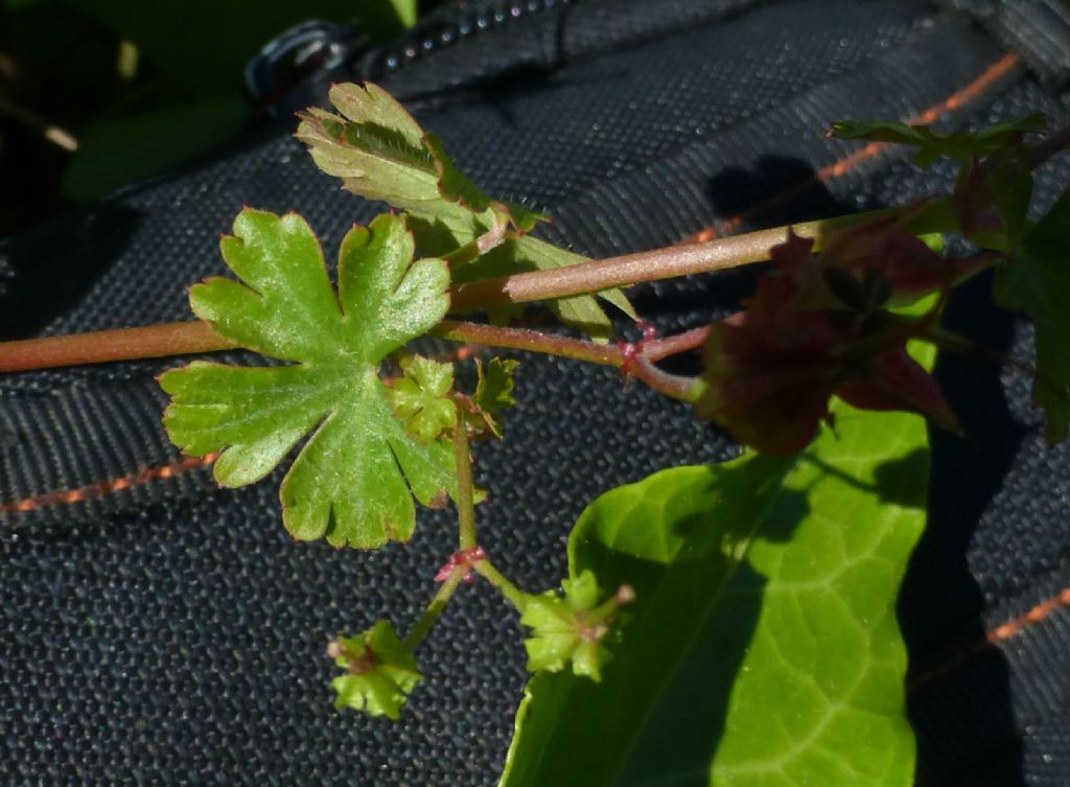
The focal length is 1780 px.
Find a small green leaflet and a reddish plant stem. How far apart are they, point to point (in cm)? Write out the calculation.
Small green leaflet: pixel (438, 195), depth ≈ 11.9 cm
Reddish plant stem: pixel (628, 270), depth ≈ 11.2 cm
Difference in the image plane ≈ 1.4 cm
Depth difference = 11.9 − 11.2 = 0.7 cm
Straight-line distance = √(difference in the image plane² + depth difference²) = √(1.4² + 0.7²) = 1.6 cm
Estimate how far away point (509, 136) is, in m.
0.148
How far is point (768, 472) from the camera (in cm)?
12.7
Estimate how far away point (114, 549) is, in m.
0.131
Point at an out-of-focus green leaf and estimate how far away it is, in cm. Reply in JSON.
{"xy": [937, 140], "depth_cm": 11.2}
